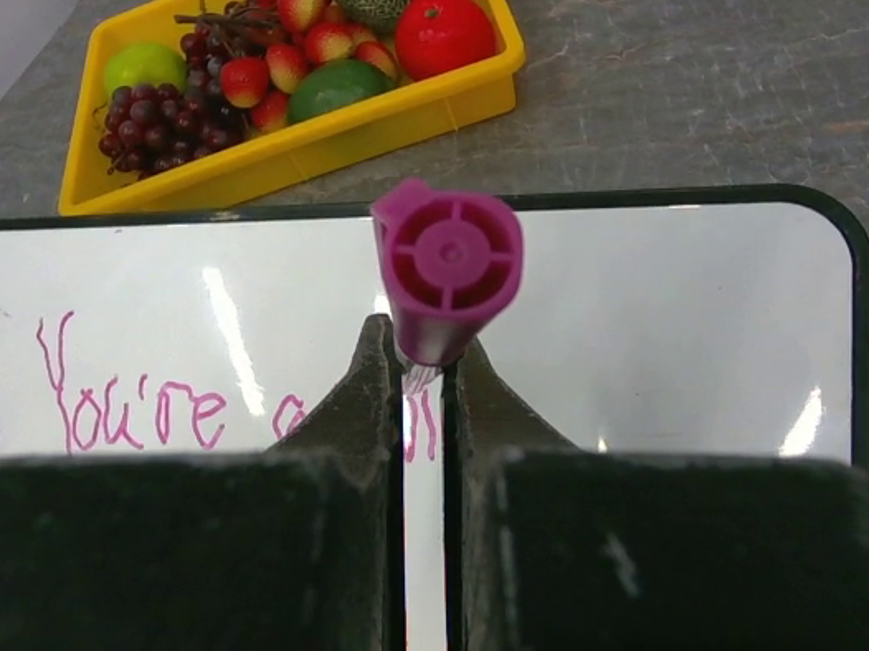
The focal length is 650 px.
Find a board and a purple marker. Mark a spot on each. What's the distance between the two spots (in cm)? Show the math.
Board: pixel (681, 321), depth ≈ 20.6 cm
Purple marker: pixel (450, 245), depth ≈ 6.0 cm
Offset in the image plane ≈ 8.0 cm
Depth offset = 20.6 - 6.0 = 14.6 cm
Distance = sqrt(offset in the image plane^2 + depth offset^2) = sqrt(8.0^2 + 14.6^2) = 16.6 cm
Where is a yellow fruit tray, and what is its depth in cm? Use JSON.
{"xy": [413, 113], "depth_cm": 47.2}
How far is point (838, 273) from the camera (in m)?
0.192
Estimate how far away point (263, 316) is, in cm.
25.4
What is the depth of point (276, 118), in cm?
52.9
